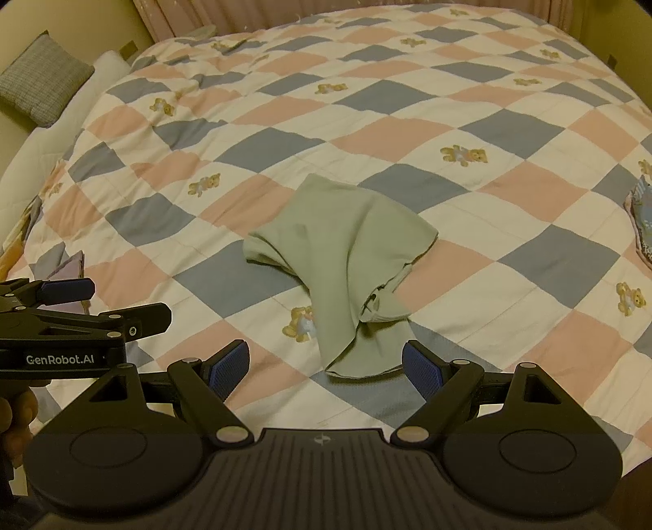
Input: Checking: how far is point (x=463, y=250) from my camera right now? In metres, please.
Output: about 0.376 m
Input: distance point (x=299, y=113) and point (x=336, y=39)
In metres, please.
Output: about 0.458 m
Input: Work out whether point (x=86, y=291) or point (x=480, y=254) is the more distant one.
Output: point (x=480, y=254)
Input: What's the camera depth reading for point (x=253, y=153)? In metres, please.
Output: about 0.563 m
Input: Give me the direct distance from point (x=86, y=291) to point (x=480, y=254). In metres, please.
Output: about 0.452 m
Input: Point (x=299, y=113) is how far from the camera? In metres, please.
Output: about 0.600 m
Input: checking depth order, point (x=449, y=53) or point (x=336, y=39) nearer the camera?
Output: point (x=449, y=53)
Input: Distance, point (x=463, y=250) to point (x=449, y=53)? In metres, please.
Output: about 0.663 m
